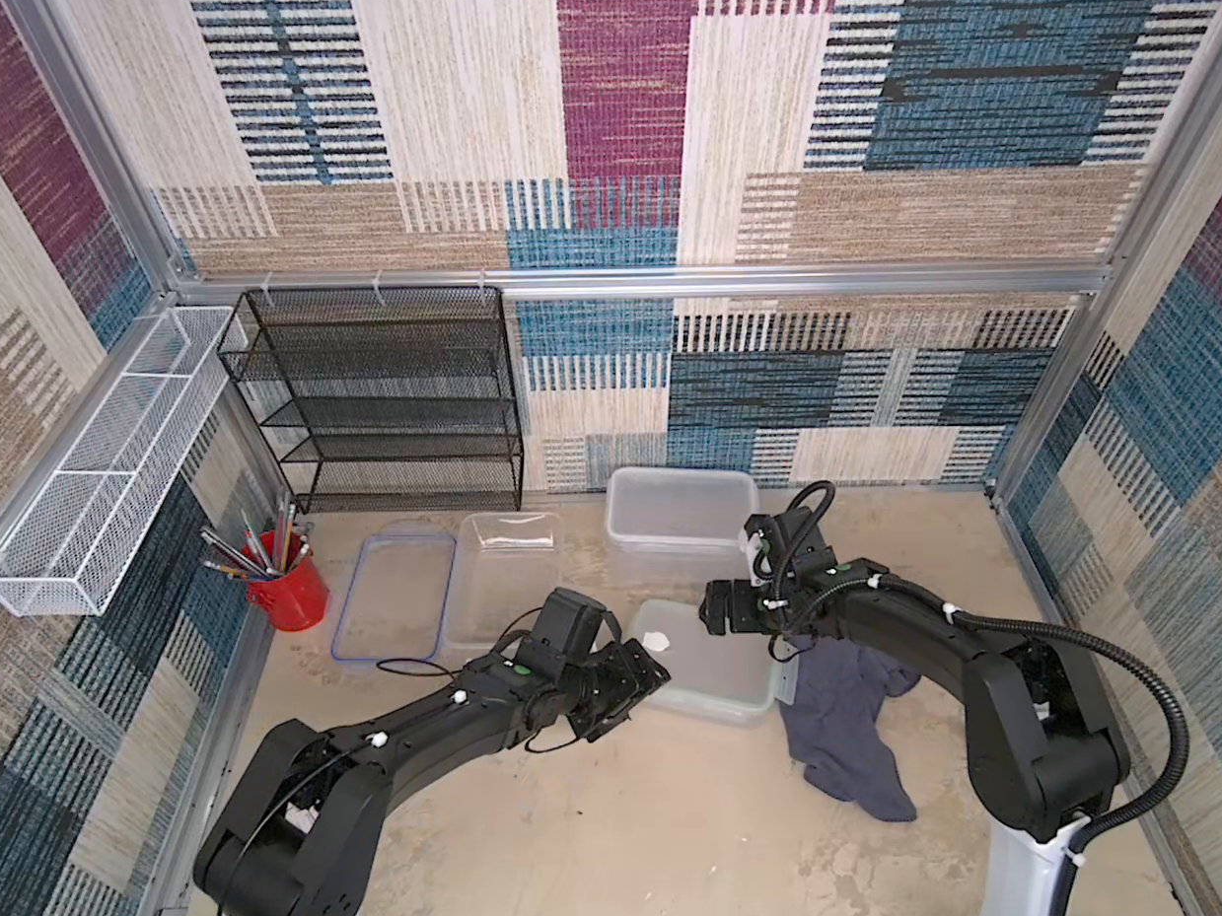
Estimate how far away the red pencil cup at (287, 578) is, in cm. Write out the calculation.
Opposite edges: (282, 526), (292, 629)
True size ≈ 15.3 cm
Size in pixels = √((292 - 282)² + (629 - 526)²) = 103 px
Focal length ≈ 750 px
Distance = focal length × true size / size in pixels = 750 × 15.3 / 103 = 111.4 cm
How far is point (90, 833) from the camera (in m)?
0.81
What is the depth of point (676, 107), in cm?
81.1
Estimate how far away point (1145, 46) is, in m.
0.78
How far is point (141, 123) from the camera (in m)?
0.81
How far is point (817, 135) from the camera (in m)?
0.84
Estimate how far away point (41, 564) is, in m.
0.69
